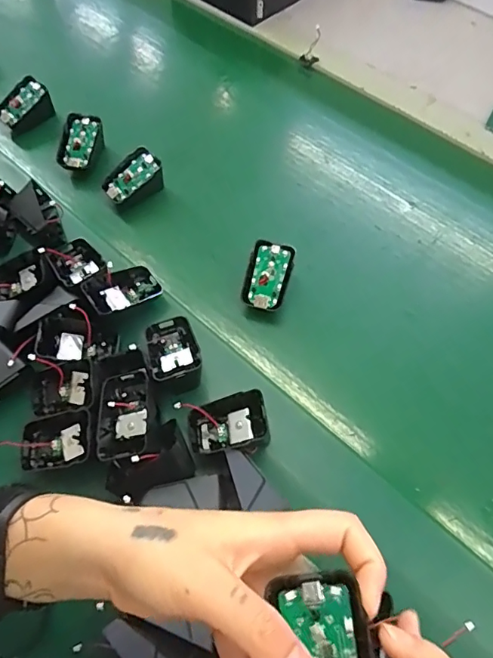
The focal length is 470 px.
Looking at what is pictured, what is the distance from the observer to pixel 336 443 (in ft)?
1.39

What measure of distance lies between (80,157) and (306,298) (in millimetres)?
322

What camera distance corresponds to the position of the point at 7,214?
0.52 m

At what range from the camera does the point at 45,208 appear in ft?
1.72

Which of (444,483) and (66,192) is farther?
(66,192)

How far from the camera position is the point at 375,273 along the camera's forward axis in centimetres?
50.0

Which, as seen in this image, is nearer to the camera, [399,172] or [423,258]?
[423,258]

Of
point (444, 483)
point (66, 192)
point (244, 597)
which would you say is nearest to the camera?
point (244, 597)

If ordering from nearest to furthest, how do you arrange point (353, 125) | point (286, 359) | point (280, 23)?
point (286, 359), point (353, 125), point (280, 23)

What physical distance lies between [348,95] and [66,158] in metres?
0.39

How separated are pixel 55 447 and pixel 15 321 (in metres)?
0.13

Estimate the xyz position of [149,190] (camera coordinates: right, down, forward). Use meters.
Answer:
(-0.112, -0.159, 0.542)

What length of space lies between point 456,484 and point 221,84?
0.65m

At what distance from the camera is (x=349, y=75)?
0.67m

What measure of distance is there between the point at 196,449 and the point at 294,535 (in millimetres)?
179

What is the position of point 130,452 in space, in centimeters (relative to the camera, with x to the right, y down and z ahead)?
(-8.8, 9.4, 36.0)

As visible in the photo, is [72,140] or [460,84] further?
[460,84]

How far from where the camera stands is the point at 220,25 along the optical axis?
739mm

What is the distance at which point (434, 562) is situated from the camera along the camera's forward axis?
0.38 meters

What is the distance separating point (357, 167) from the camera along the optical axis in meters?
0.58

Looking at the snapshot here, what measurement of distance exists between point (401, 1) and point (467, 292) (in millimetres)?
569

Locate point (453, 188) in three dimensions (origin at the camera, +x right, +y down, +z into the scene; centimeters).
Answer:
(25.1, -17.0, 56.5)

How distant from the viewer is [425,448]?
1.369 ft
